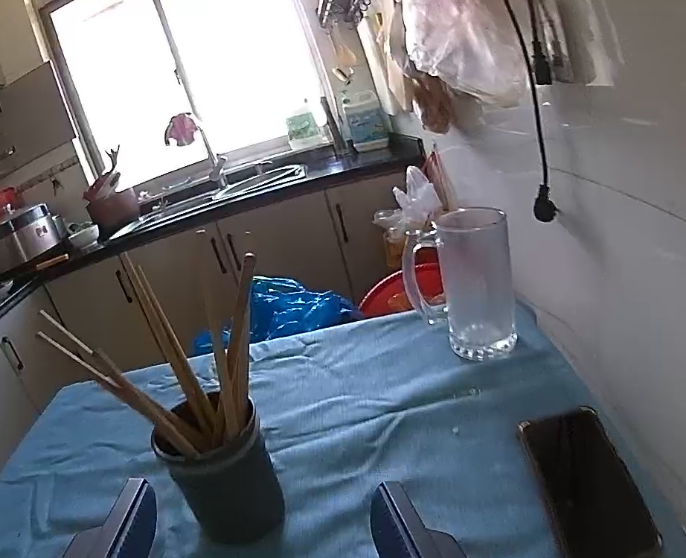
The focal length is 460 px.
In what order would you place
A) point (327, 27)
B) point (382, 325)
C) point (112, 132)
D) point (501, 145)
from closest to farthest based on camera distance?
point (382, 325) → point (501, 145) → point (327, 27) → point (112, 132)

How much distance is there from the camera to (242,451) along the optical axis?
0.952ft

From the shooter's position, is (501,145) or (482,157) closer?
(501,145)

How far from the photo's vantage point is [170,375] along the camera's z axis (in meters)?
0.593

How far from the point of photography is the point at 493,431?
1.246 ft

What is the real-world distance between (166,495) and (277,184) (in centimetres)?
124.7

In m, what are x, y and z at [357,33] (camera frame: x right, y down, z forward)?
(0.097, -0.987, 1.644)

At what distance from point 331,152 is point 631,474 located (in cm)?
179.2

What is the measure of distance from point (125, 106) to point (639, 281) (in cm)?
211.6

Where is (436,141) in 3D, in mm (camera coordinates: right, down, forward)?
(269, -388, 1232)

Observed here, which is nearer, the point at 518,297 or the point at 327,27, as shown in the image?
the point at 518,297

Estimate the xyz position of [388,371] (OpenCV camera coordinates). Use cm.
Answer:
(5.2, 10.1, 50.3)

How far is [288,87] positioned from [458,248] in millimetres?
1715

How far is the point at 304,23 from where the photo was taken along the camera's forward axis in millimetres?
1750

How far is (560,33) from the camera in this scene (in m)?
0.462

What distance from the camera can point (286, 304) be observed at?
36.56 inches

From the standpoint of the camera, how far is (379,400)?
0.454 m

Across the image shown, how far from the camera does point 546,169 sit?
0.620m

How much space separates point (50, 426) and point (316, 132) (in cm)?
166.5

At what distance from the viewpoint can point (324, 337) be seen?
0.605 meters

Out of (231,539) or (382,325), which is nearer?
(231,539)

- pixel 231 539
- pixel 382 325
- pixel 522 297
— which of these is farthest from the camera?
pixel 522 297

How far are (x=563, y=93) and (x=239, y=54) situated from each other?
1698 mm
